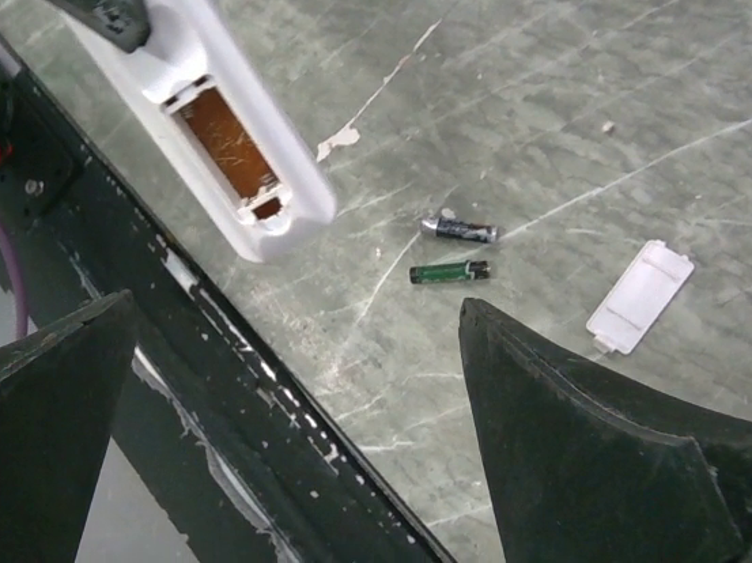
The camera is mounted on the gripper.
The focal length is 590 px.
1. Find the small white plastic cover @ 660,269 in the image. Is the dark blackish-green cylindrical battery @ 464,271 to the right or left of it?
A: left
B: right
A: left
2. Does a forward move of 300 mm take the gripper's fingertips past the dark blackish-green cylindrical battery?
A: Yes
B: No
A: Yes
3. Would a 220 mm advance along the gripper axis move the fingertips beyond the level of the small white plastic cover @ 660,269?
A: Yes
B: No
A: Yes
